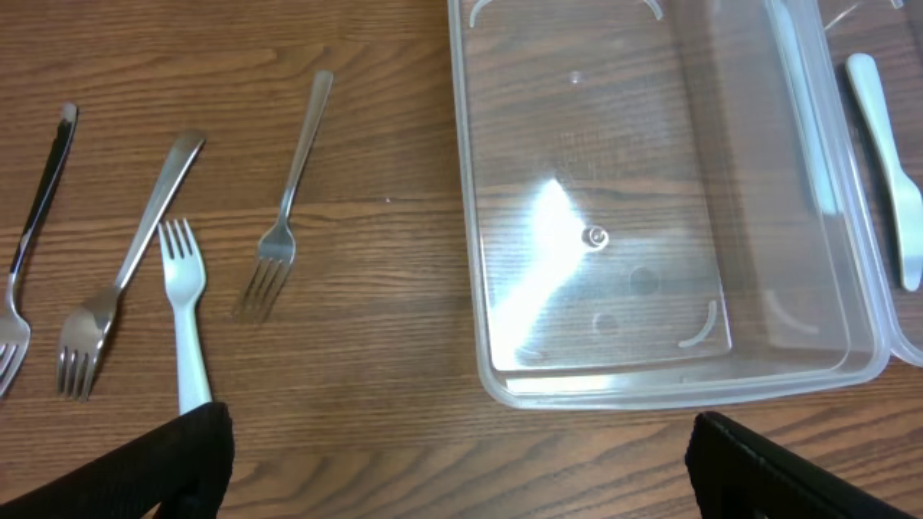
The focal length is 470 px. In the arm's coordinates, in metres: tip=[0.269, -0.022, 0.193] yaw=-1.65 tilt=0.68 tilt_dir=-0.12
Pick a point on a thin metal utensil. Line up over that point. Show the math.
Thin metal utensil: pixel (277, 242)
Spot straight below the gripper: (449, 388)
Gap right in the image ≈ -0.115 m
Gap up in the image ≈ 0.091 m
Image right, in the arm's axes = (cos(yaw), sin(yaw)) = (cos(-1.65), sin(-1.65)) = (-0.079, -0.997)
Image up, in the arm's axes = (-sin(yaw), cos(yaw)) = (0.997, -0.079)
Move = gap right × image right + gap up × image up = -0.115 × (-0.079, -0.997) + 0.091 × (0.997, -0.079) = (0.100, 0.107) m
Goal = tip + move = (0.269, -0.022) + (0.100, 0.107) = (0.369, 0.085) m
Distance to move = √(0.100² + 0.107²) = 0.146 m
Lined up before the move (within 0.02 m)? 0.146 ≥ 0.02, so no
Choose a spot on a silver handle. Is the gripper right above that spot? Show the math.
Silver handle: pixel (191, 139)
Spot straight below the gripper: (449, 388)
Gap right in the image ≈ -0.180 m
Gap up in the image ≈ 0.163 m
Image right, in the arm's axes = (cos(yaw), sin(yaw)) = (cos(-1.65), sin(-1.65)) = (-0.079, -0.997)
Image up, in the arm's axes = (-sin(yaw), cos(yaw)) = (0.997, -0.079)
Move = gap right × image right + gap up × image up = -0.180 × (-0.079, -0.997) + 0.163 × (0.997, -0.079) = (0.177, 0.167) m
Goal = tip + move = (0.269, -0.022) + (0.177, 0.167) = (0.446, 0.145) m
Distance to move = √(0.177² + 0.167²) = 0.243 m
Lined up (within 0.02 m)? 0.243 ≥ 0.02, so no
